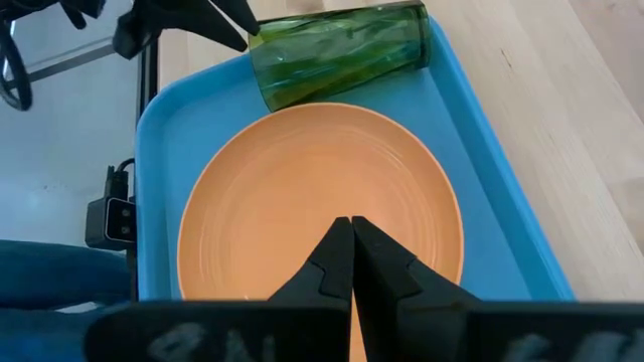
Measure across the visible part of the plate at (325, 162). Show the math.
Real span ≈ 24.6 cm
Edge pixels: (185, 209), (451, 187)
Span in the image = sqrt((451 - 185)^2 + (209 - 187)^2) = 267 px
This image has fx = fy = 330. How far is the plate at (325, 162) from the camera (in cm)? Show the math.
Depth = focal length * real span / span in the image = 330 * 24.6 / 267 = 30.4 cm
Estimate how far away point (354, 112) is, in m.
0.322
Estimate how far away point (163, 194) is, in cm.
37.3
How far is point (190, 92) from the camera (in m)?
0.399
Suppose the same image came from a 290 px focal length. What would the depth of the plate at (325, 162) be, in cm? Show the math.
Depth = focal length * real span / span in the image = 290 * 24.6 / 267 = 26.7 cm
